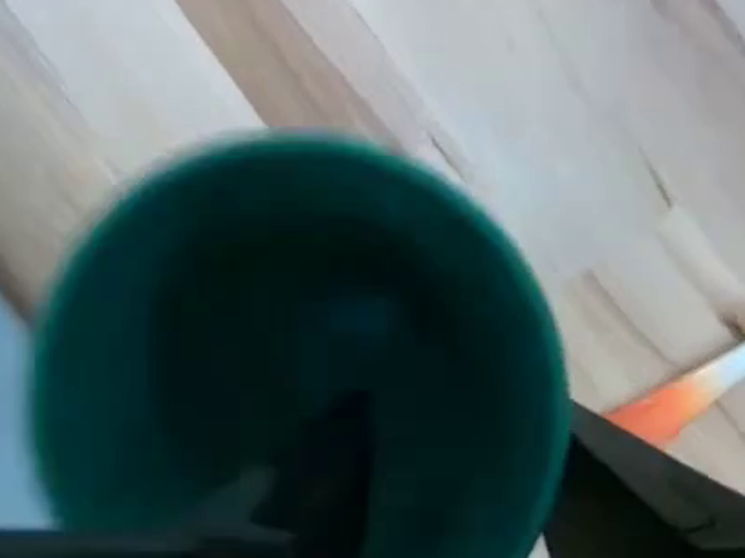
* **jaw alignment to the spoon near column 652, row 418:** 0.069 m right and 0.039 m down
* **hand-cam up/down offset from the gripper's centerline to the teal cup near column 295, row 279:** 0.015 m up
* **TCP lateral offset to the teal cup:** 0.033 m left
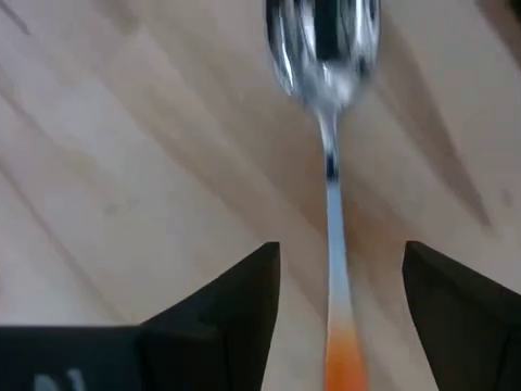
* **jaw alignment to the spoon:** 0.007 m left and 0.065 m up
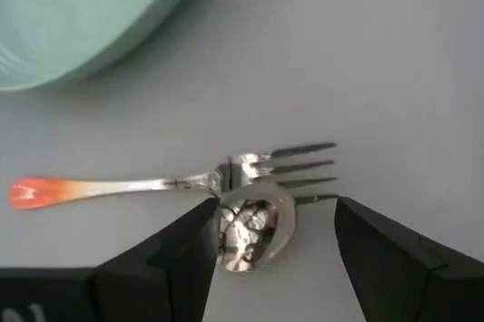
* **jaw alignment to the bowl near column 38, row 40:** 0.157 m left and 0.063 m up
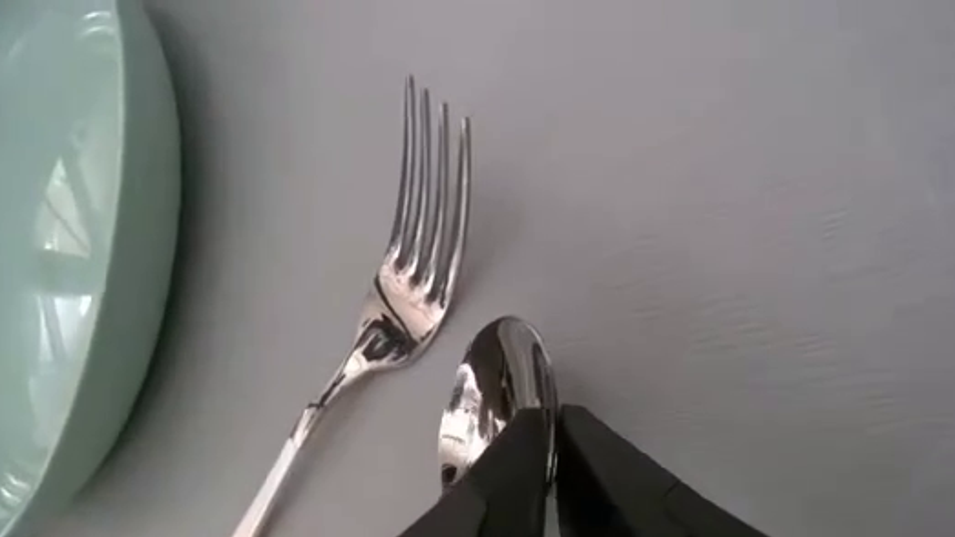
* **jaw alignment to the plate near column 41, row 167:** 0.238 m left and 0.031 m up
